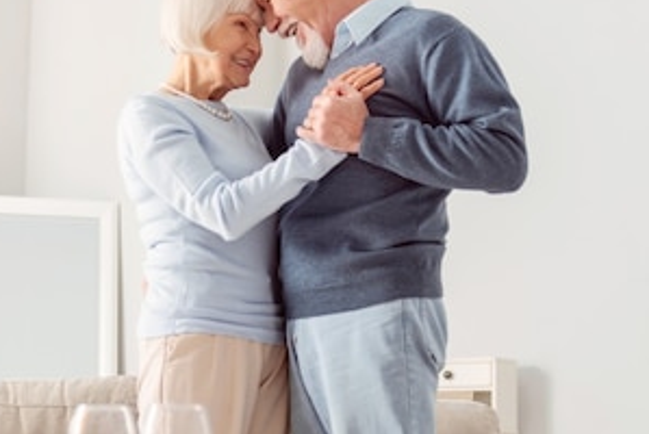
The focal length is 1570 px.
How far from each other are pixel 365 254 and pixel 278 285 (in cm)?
21

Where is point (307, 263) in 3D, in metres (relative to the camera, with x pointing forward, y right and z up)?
(2.41, -0.03, -0.07)

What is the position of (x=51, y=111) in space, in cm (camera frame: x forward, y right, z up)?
(626, -110, 42)

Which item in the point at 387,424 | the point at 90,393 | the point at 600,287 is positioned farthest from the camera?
the point at 600,287

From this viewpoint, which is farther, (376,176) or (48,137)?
(48,137)

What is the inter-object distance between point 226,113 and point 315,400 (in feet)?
1.76

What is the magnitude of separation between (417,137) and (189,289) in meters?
0.42

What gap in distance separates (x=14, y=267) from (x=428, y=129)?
3.82 m

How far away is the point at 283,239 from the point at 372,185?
170 millimetres

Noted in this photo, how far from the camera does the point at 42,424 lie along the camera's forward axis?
3.44 metres

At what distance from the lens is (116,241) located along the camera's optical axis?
19.8 ft

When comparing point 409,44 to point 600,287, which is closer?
point 409,44

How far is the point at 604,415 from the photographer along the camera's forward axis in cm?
534

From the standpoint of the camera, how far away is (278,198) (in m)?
2.33

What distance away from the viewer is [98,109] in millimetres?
6118

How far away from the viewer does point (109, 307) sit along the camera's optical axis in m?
5.98

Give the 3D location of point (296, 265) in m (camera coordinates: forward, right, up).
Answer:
(2.43, -0.04, -0.08)

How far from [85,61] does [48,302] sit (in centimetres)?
98

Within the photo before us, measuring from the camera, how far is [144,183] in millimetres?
2487

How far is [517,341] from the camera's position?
5574 millimetres

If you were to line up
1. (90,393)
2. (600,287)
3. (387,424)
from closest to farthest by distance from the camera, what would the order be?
(387,424)
(90,393)
(600,287)

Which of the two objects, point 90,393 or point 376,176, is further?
point 90,393

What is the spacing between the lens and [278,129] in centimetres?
272
